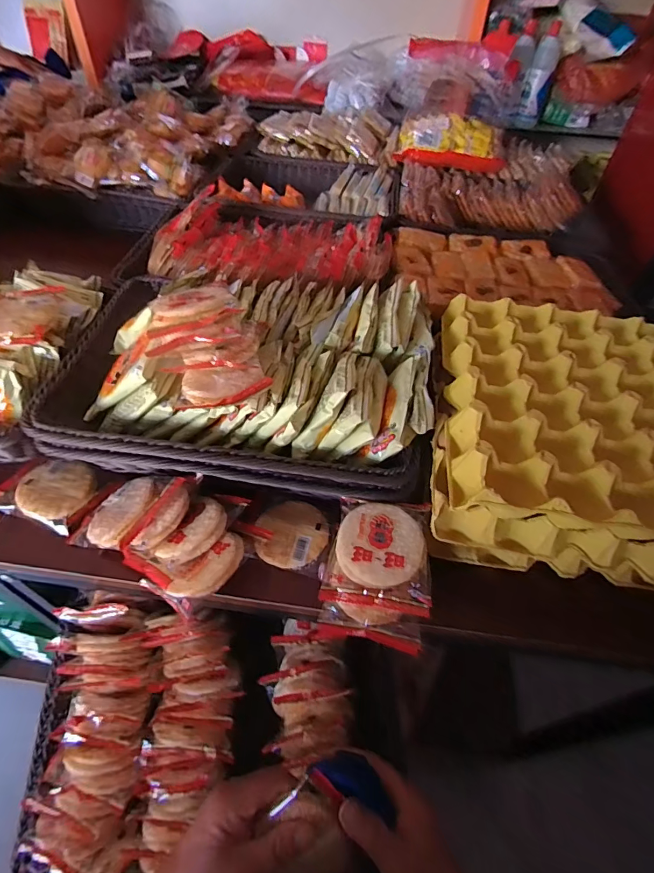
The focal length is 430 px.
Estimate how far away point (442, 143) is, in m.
1.002
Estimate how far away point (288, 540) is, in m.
0.432
